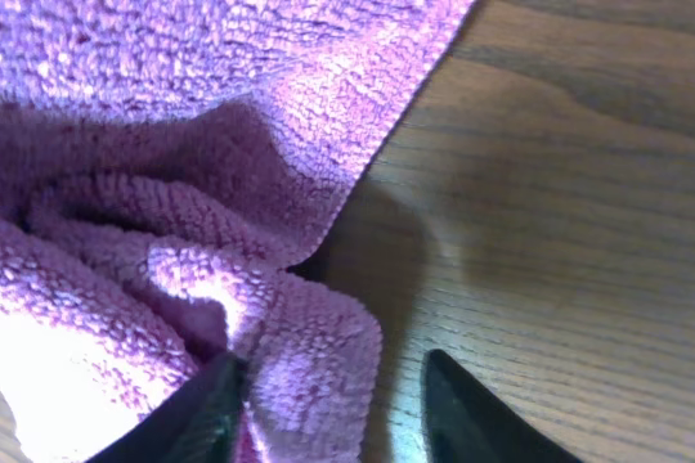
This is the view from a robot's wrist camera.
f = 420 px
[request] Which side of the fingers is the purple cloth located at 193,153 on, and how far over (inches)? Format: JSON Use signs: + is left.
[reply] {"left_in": 1.5}
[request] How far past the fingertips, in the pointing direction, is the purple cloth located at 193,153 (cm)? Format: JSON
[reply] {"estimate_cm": 4.3}
